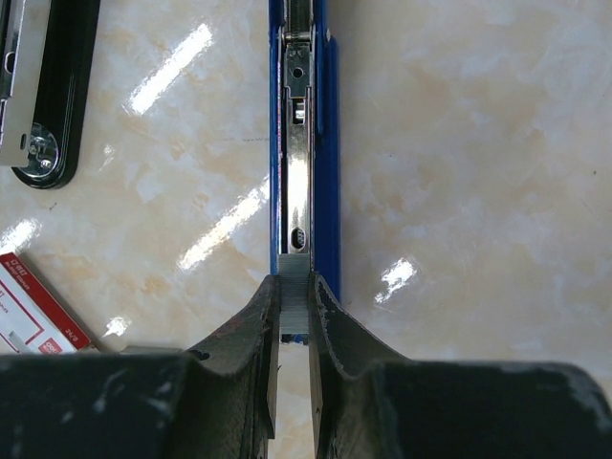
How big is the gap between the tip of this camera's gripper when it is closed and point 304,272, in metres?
0.006

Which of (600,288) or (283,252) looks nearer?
(283,252)

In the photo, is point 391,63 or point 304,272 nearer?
point 304,272

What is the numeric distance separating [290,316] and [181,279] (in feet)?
0.282

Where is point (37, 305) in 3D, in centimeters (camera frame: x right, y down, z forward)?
(-14.9, 4.1, 20.6)

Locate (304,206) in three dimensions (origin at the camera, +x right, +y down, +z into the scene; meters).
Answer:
(-0.001, -0.011, 0.161)

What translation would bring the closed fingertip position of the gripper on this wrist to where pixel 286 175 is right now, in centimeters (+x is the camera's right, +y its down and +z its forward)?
(-0.5, -4.5, 1.2)

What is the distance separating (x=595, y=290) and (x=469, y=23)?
5.58 inches

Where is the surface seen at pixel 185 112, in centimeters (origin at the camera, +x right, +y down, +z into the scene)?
(-6.2, -6.2, 19.2)

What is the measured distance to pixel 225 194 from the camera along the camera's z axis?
7.77 inches

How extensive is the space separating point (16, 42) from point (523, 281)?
0.874ft

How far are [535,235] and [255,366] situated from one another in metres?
0.168

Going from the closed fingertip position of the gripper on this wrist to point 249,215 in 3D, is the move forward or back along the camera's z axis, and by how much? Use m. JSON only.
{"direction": "forward", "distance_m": 0.049}

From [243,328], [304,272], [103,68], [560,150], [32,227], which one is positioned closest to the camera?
[243,328]

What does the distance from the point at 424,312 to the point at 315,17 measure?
0.148 metres

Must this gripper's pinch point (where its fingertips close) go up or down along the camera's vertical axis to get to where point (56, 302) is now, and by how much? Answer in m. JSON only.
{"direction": "down", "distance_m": 0.020}

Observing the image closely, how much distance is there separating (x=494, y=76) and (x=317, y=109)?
0.279 feet

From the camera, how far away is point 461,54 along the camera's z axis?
172 millimetres

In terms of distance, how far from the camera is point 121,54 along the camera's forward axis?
7.53 inches

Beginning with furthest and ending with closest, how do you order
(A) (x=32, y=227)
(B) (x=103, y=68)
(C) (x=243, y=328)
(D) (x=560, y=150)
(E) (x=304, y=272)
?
(A) (x=32, y=227)
(B) (x=103, y=68)
(D) (x=560, y=150)
(E) (x=304, y=272)
(C) (x=243, y=328)

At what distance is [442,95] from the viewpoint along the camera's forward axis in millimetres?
176

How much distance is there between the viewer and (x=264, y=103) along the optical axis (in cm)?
18.7

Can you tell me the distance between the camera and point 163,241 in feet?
0.677

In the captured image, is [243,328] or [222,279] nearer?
[243,328]

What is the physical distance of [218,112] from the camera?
190 millimetres

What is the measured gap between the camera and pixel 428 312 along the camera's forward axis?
0.195 m

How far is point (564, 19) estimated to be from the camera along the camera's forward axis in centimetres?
16.4
